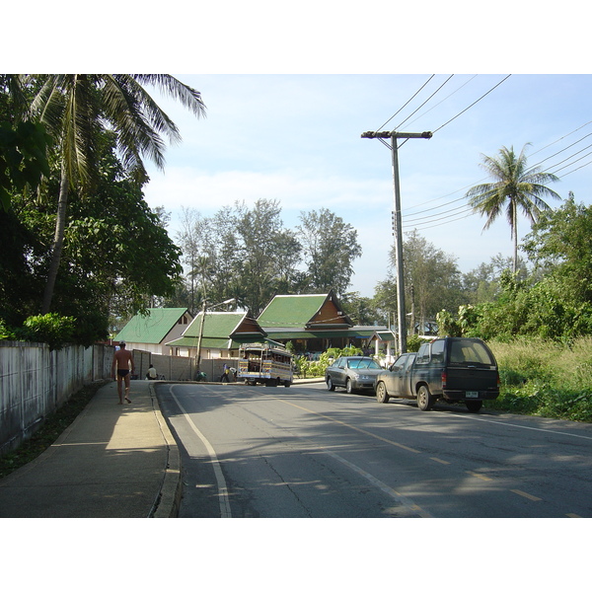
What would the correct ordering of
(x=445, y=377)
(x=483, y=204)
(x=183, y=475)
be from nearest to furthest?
1. (x=183, y=475)
2. (x=445, y=377)
3. (x=483, y=204)

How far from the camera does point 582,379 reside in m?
15.7

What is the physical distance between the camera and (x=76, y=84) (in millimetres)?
15992

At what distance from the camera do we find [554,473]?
25.6 feet

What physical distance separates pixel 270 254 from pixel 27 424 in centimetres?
6708

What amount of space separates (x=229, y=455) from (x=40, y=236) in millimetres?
14207

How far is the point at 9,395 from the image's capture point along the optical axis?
9.48m

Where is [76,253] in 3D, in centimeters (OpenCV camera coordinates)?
(-777, -152, 2084)

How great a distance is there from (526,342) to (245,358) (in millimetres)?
16021

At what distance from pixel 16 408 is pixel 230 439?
151 inches

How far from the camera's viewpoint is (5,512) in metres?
6.06

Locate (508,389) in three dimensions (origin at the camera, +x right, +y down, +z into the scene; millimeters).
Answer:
(6494, 2848, 17984)

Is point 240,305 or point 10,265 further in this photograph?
point 240,305

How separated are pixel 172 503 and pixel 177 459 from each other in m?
2.38

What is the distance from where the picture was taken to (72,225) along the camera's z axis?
20.3 metres

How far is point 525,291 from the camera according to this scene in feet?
91.1

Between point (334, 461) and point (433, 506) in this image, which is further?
point (334, 461)

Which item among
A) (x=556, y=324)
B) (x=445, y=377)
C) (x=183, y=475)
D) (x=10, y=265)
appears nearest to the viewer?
(x=183, y=475)

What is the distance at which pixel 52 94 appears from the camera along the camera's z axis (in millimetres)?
16484

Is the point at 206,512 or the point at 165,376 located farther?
the point at 165,376

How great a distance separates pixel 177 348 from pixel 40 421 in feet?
155

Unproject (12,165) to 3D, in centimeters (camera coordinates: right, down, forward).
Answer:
(-232, -107, 481)

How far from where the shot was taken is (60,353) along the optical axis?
648 inches
